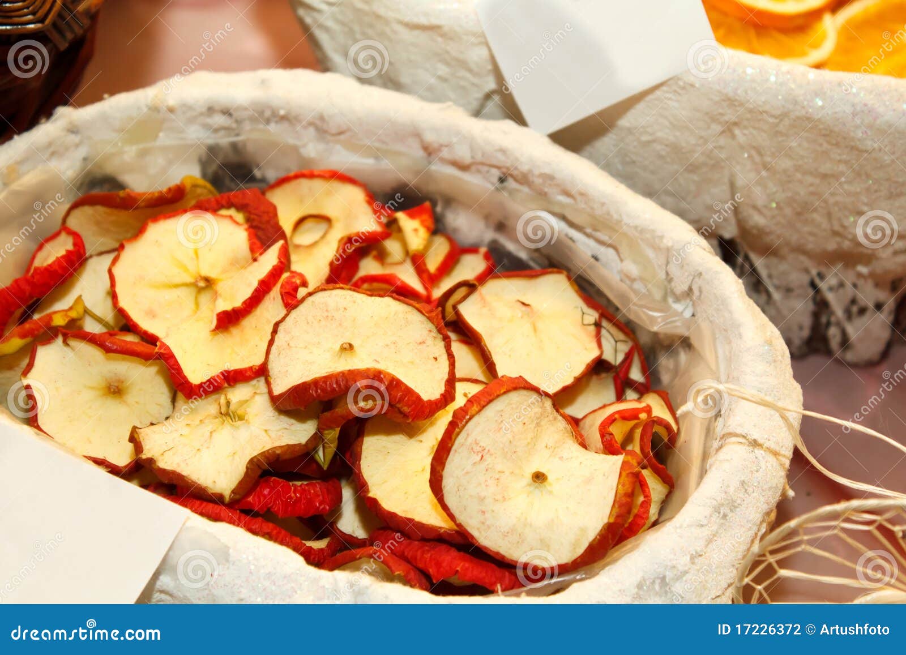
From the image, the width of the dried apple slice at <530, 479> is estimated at 6.0cm.
